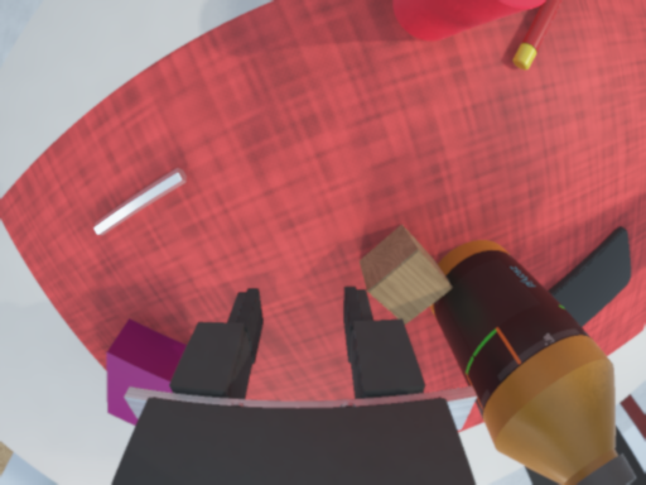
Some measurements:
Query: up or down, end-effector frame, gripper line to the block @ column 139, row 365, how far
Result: Down 0.060 m
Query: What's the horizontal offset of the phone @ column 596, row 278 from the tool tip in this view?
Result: Right 0.248 m
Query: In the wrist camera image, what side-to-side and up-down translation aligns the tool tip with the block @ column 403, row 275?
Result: Right 0.053 m / up 0.012 m
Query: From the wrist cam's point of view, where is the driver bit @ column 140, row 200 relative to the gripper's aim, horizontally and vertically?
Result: Left 0.097 m / up 0.049 m
